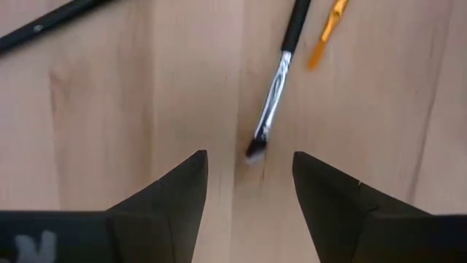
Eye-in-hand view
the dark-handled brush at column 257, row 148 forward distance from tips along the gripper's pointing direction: 1.2 cm
